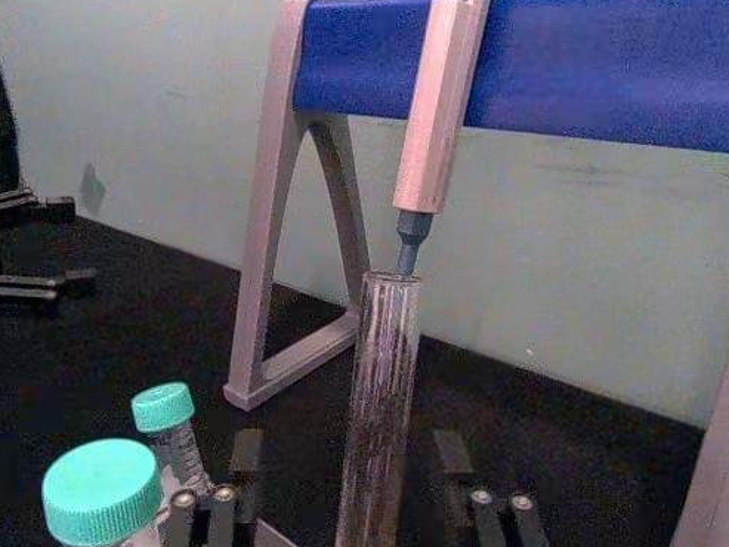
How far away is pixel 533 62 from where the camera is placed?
27.9cm

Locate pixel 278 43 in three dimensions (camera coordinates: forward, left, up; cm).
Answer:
(36.1, 5.4, 14.5)

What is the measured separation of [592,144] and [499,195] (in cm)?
7.4

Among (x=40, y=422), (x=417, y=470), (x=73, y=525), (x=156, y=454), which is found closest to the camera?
(x=73, y=525)

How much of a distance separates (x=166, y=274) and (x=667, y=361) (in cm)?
47.5

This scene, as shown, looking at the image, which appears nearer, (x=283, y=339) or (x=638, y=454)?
(x=638, y=454)

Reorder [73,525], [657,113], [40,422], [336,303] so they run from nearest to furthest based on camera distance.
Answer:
1. [73,525]
2. [657,113]
3. [40,422]
4. [336,303]

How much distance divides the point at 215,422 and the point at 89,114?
1.714ft

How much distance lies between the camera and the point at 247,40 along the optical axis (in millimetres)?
535

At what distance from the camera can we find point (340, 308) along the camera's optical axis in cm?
55.8

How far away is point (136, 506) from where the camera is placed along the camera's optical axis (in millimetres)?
166

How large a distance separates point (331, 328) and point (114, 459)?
31.5 centimetres

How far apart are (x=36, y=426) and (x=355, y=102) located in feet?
0.982

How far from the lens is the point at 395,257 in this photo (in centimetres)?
50.8

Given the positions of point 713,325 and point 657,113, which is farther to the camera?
point 713,325

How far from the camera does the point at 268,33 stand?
0.518m

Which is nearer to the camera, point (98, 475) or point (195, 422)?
point (98, 475)

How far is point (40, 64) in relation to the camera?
2.487 feet

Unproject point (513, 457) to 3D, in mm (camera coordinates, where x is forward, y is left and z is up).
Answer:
(367, -91, -114)

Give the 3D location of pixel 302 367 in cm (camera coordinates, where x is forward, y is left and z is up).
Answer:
(44.1, 4.8, -7.1)

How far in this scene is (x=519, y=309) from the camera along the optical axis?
45.7 cm

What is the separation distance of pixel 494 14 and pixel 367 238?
0.841 feet

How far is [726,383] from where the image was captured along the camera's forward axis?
243 mm
